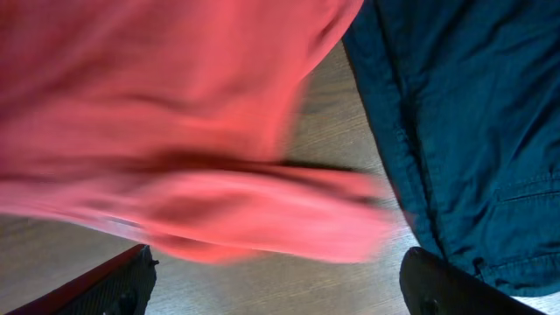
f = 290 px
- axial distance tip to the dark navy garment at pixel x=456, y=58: 18.7 centimetres.
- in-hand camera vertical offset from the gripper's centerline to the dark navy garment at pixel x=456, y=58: 4.8 centimetres up.
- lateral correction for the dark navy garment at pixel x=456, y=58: 15.4 centimetres to the right.
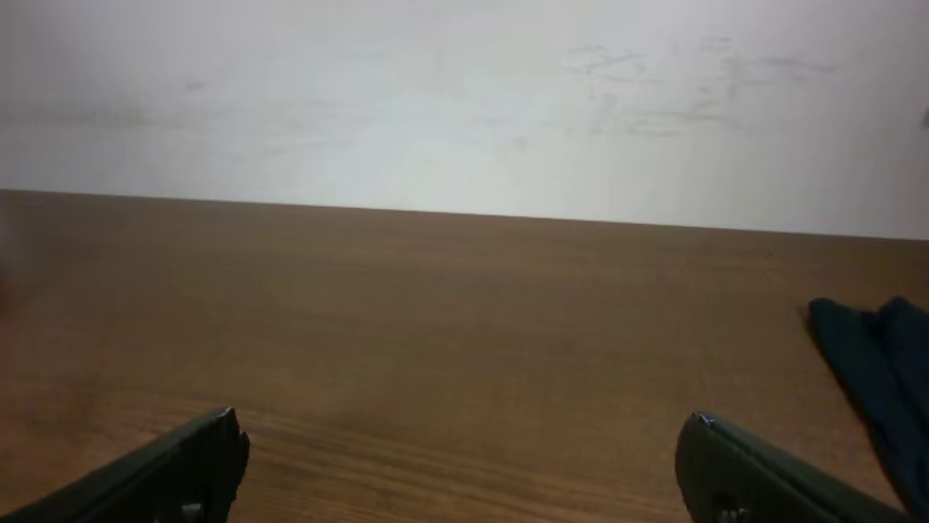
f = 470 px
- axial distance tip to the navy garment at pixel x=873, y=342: 24.2 centimetres.
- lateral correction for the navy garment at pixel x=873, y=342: 32.7 centimetres to the right.
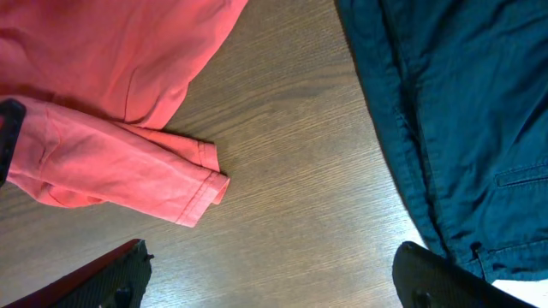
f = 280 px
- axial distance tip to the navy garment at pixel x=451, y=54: 17.8 centimetres.
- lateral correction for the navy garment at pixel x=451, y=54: 15.2 centimetres to the right.
